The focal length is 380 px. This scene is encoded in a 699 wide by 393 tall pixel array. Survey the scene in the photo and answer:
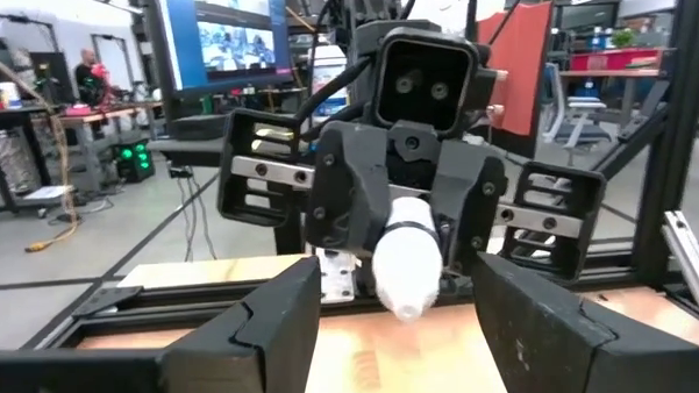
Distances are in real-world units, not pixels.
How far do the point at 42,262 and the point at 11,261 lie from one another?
258mm

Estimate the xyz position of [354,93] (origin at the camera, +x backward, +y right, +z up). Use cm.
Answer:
(-26.8, 0.3, 7.3)

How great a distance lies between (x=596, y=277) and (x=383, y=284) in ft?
1.674

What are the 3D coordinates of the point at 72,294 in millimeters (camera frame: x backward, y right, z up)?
(-2231, -1628, -579)

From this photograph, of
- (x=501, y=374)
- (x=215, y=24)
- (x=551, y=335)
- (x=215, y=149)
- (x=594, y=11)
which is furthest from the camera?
(x=594, y=11)

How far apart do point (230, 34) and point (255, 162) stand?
1.060 metres

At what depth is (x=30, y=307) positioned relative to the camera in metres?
2.118

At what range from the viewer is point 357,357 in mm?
399

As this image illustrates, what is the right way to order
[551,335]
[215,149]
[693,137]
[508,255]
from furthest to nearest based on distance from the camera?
1. [215,149]
2. [693,137]
3. [508,255]
4. [551,335]

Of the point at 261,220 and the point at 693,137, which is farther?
the point at 693,137

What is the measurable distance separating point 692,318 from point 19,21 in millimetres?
5629

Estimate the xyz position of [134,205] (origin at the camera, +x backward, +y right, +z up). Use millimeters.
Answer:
(-3733, -2116, -86)

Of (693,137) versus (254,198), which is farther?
(693,137)

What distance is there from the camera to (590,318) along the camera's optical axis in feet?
0.212

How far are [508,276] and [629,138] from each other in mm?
455

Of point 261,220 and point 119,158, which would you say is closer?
point 261,220

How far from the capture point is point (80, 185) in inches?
157.82

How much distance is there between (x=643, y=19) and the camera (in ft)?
13.240

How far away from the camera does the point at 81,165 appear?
13.300ft

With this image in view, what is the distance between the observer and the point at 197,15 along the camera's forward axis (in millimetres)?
956

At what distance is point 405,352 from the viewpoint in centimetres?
40.0

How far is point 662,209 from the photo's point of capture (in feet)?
1.473

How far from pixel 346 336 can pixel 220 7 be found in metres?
0.989
